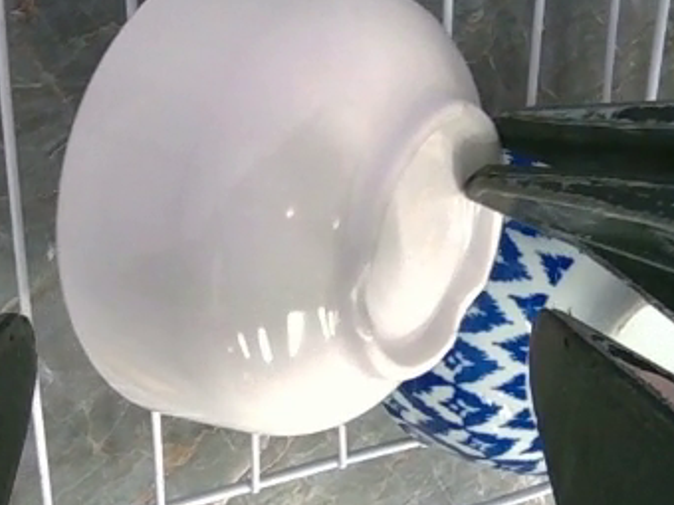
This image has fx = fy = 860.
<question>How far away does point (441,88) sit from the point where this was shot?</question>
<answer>16.9 cm.</answer>
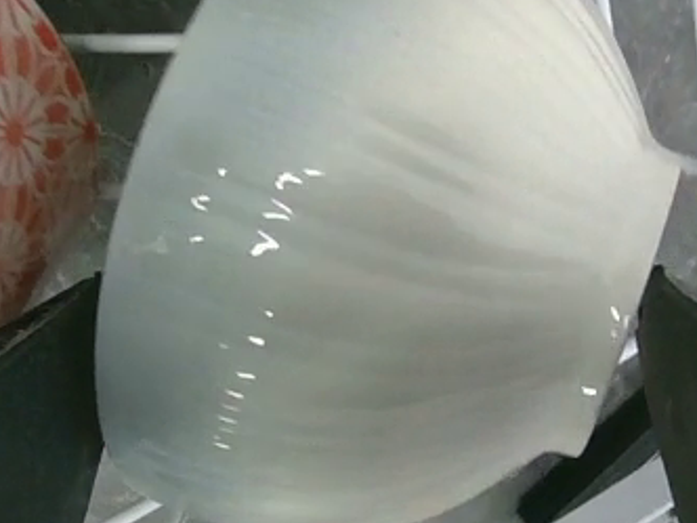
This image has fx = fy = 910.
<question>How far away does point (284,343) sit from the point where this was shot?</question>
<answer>11.4 cm.</answer>
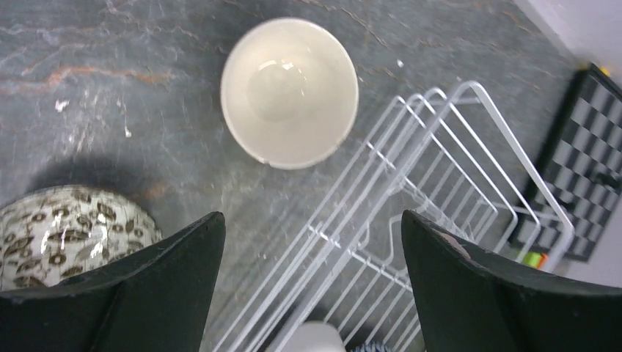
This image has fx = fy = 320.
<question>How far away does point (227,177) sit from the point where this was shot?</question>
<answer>31.2 cm.</answer>
